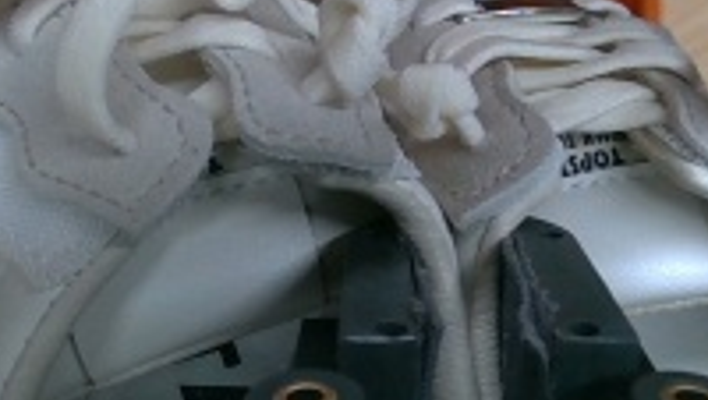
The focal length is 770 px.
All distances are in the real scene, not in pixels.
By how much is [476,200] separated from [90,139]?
0.150 ft

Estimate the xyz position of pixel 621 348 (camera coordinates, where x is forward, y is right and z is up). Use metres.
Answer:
(0.073, 0.026, -0.014)

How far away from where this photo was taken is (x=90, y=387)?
0.093m

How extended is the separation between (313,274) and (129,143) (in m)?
0.027

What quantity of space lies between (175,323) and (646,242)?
6.2 cm

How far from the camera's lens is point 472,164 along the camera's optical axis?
0.316 ft

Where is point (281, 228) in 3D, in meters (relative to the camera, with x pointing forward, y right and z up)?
(0.096, -0.009, -0.004)

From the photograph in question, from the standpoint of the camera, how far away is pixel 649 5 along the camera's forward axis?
0.727ft

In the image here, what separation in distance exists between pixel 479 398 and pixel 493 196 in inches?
0.97

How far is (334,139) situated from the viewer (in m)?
0.089

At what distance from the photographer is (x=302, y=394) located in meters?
0.072

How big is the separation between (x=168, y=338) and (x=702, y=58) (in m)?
0.213

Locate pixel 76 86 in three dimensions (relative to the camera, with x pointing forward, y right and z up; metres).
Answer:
(0.087, -0.031, 0.013)

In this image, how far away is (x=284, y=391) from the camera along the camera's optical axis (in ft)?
0.233

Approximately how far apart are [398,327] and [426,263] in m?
0.017

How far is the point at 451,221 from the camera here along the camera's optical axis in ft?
0.313

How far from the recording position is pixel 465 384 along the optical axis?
0.286ft

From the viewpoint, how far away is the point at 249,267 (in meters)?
0.095
